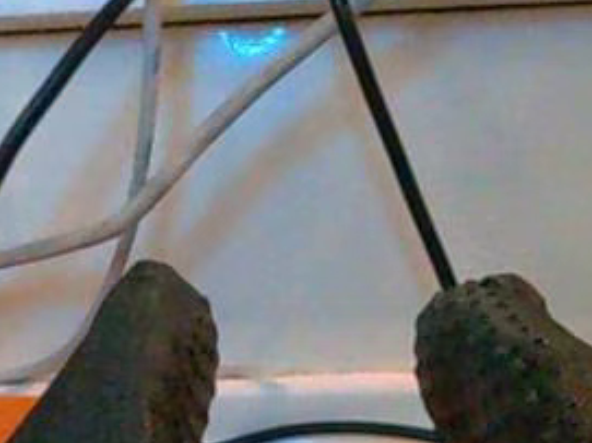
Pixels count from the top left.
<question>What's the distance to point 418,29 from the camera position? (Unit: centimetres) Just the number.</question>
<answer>37.7</answer>
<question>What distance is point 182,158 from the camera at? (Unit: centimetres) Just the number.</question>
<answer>31.2</answer>
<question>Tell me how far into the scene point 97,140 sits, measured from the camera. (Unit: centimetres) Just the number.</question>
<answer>38.0</answer>
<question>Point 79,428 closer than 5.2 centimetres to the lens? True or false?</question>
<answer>False</answer>
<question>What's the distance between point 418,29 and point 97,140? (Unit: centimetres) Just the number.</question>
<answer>14.6</answer>
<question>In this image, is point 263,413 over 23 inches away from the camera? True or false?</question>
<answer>False</answer>
